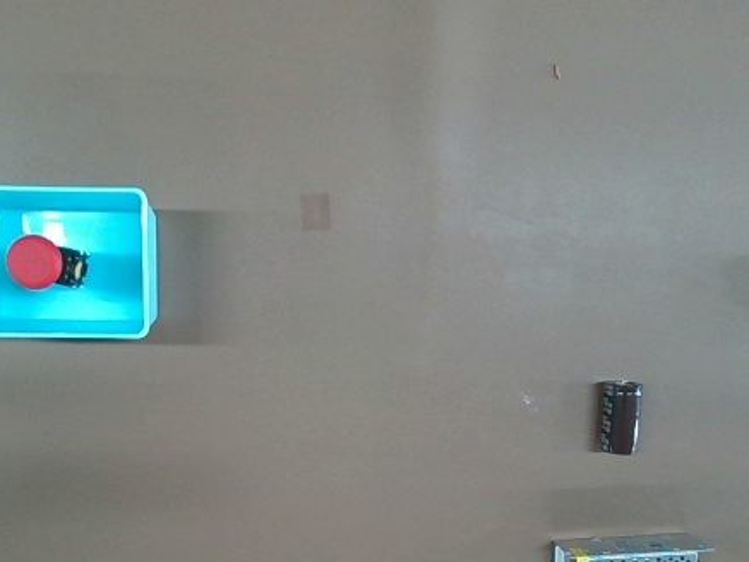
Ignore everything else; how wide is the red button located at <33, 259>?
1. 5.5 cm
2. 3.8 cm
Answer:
2
